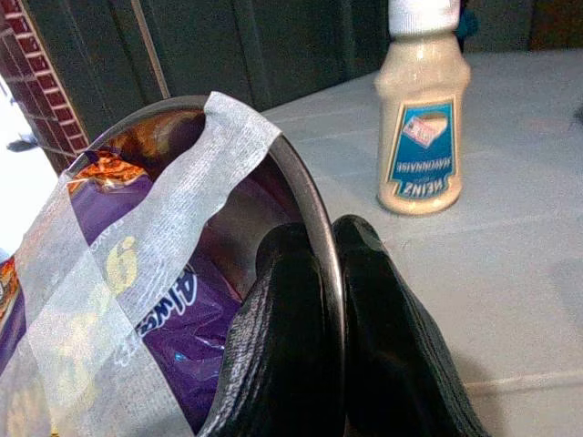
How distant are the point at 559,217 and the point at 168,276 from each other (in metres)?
0.25

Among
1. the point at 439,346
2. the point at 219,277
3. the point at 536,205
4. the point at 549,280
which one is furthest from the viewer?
the point at 536,205

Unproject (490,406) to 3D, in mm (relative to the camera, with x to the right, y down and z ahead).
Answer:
(77, 74, 142)

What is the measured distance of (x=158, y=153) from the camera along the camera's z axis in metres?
0.15

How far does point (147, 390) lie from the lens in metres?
0.09

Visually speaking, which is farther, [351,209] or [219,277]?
[351,209]

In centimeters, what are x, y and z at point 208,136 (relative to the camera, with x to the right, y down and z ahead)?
(-2.4, -2.3, 10.7)

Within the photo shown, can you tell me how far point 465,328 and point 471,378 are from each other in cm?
2.8

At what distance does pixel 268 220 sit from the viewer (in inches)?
4.76

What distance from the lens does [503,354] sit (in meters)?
0.16

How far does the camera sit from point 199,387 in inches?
3.47

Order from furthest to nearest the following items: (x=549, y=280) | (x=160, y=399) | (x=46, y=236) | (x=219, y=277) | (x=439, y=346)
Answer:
(x=549, y=280) > (x=46, y=236) > (x=219, y=277) > (x=160, y=399) > (x=439, y=346)

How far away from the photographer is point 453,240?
242 millimetres

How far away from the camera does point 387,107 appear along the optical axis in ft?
0.77

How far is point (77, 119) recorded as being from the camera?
1.482ft

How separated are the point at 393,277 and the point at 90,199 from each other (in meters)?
0.12

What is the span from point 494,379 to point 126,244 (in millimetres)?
151

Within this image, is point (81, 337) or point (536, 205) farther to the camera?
point (536, 205)

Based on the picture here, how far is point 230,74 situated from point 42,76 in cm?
24.2

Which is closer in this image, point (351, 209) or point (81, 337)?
point (81, 337)

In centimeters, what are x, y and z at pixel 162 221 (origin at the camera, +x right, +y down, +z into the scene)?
(-3.7, 0.2, 10.8)

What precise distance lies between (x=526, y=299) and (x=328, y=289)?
16.4 centimetres

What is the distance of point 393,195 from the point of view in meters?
0.27
